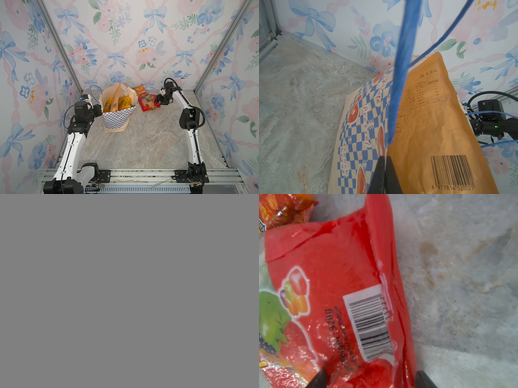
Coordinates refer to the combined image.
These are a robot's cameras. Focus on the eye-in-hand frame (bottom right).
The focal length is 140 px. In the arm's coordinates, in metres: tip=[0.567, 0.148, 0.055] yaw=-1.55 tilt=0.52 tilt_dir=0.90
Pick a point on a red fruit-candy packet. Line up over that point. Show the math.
Red fruit-candy packet: pixel (332, 302)
Going straight down, the gripper lands at: (373, 378)
Offset right in the picture ≈ -0.016 m
Offset up in the picture ≈ 0.050 m
Picture right, in the arm's axes = (cos(yaw), sin(yaw)) = (cos(-1.55), sin(-1.55)) = (0.021, -1.000)
Picture up, in the arm's axes = (-sin(yaw), cos(yaw)) = (1.000, 0.021)
Move = offset right × picture right + offset up × picture up = -0.016 × (0.021, -1.000) + 0.050 × (1.000, 0.021) = (0.050, 0.017) m
Target = tip + move = (0.567, 0.148) + (0.050, 0.017) = (0.617, 0.165) m
Distance to move = √(0.050² + 0.017²) = 0.053 m
Lined up before moving (within 0.02 m)? 0.053 ≥ 0.02, so no
